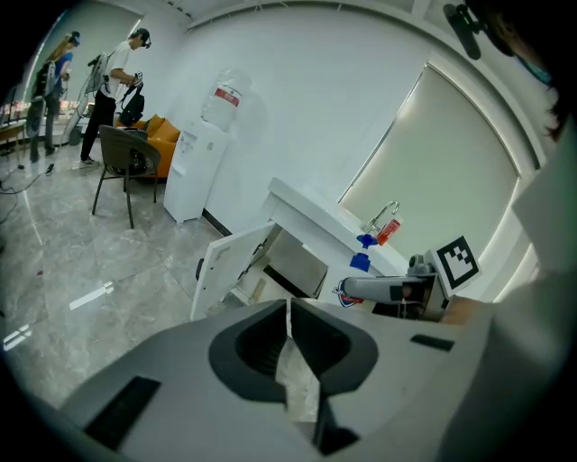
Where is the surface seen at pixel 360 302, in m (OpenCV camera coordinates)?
(0.099, 0.098, 0.163)

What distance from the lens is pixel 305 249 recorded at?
102.1 centimetres

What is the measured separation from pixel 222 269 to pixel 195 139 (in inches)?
39.34

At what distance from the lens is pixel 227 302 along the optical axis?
0.788 metres

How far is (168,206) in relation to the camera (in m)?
1.018

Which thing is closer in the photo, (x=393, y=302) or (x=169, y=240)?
(x=393, y=302)

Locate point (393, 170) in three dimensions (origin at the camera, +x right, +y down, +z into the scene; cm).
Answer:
(80.0, -46.4, 83.5)

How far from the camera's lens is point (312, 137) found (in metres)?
0.839

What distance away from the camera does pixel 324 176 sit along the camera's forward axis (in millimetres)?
892

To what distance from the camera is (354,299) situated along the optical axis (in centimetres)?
16.5

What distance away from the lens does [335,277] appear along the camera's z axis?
0.189 m

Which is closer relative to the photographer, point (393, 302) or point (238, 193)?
point (393, 302)

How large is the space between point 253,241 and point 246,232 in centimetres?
10.1

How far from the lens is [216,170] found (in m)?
1.102

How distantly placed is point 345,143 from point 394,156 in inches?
16.53

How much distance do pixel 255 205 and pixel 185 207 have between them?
65.1cm

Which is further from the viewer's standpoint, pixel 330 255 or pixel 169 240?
pixel 169 240

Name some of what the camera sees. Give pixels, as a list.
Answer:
- chair [126, 163]
- water dispenser [200, 170]
